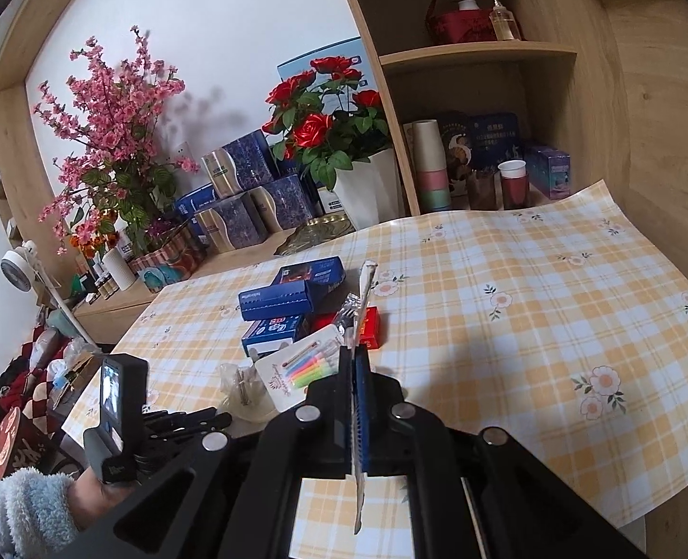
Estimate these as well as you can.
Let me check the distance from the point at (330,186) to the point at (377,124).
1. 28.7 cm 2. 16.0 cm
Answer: 2.
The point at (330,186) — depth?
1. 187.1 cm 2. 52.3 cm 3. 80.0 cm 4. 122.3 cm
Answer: 2.
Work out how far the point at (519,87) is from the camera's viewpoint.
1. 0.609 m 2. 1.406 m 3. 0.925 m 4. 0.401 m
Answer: 1.
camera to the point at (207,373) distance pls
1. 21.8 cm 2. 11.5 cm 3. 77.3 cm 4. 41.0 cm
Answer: 4.
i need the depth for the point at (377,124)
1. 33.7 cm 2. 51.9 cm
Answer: 2.
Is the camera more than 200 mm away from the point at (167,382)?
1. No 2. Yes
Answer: 2.
